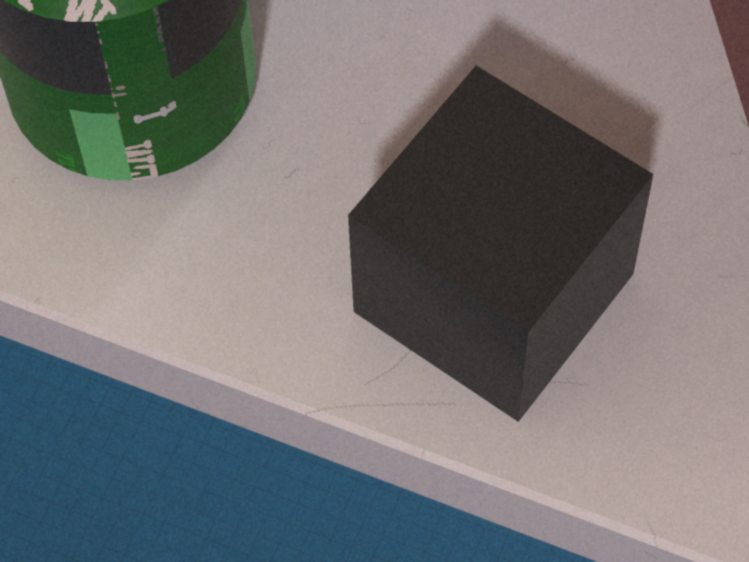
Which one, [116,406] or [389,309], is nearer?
[389,309]

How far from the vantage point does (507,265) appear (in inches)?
20.71

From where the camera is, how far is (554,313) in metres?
0.530

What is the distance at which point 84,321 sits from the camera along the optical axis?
582 millimetres

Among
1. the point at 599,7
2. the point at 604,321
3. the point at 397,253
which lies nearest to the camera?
the point at 397,253

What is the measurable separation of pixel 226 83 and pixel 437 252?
89 mm

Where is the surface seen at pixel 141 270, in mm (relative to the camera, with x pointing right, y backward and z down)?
(-64, -589, -3)

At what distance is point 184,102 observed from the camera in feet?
1.868

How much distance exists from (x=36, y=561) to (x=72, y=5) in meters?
1.077

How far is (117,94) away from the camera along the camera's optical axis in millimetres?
555

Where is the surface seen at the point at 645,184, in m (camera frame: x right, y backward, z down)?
(0.068, -0.536, -0.024)

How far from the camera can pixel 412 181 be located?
1.763 ft

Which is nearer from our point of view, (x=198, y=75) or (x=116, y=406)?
(x=198, y=75)

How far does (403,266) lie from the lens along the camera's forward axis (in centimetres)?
53.6

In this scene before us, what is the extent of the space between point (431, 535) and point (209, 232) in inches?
38.83

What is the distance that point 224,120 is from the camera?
1.944 feet

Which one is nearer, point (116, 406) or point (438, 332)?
point (438, 332)

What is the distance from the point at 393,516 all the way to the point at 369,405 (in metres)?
1.004

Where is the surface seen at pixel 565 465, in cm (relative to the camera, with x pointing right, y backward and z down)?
(5.0, -56.1, 4.8)

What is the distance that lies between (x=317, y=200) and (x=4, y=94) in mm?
98

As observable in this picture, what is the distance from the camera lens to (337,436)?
57.5 cm

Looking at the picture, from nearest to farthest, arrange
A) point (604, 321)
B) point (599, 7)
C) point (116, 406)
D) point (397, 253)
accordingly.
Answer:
1. point (397, 253)
2. point (604, 321)
3. point (599, 7)
4. point (116, 406)

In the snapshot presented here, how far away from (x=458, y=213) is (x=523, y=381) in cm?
4.7
